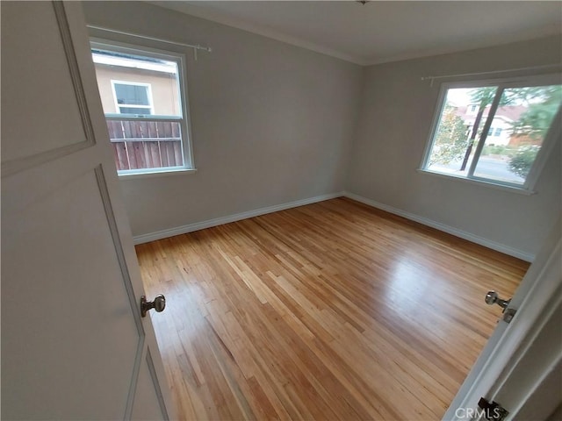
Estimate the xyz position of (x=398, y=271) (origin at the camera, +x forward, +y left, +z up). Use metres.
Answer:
(2.39, -1.25, -0.65)

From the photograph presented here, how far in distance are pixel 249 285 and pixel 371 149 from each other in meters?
3.32

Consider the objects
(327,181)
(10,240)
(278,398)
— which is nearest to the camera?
(10,240)

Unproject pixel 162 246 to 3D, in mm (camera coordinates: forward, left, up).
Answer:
(2633, 1393, -416)

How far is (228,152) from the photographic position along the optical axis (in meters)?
2.94

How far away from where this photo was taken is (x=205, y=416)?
1164 millimetres

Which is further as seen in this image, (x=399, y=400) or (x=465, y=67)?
(x=465, y=67)

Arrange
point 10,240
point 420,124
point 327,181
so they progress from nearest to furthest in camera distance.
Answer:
1. point 10,240
2. point 420,124
3. point 327,181

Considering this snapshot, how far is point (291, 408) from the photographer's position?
3.95ft

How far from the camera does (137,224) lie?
257 cm

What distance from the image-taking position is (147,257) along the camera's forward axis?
2.41 metres

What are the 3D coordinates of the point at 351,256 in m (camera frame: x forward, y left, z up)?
(2.62, -0.82, -0.54)

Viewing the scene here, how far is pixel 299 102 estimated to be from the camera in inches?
131

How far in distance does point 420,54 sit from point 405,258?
2.84m

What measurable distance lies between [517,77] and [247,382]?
3.91m

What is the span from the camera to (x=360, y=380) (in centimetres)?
135

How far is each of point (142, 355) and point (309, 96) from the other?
360cm

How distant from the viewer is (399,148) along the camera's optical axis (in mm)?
3688

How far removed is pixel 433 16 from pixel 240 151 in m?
2.43

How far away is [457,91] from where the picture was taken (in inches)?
117

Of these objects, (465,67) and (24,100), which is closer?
(24,100)

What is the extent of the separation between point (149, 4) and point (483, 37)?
351cm

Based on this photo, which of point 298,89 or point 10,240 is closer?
point 10,240
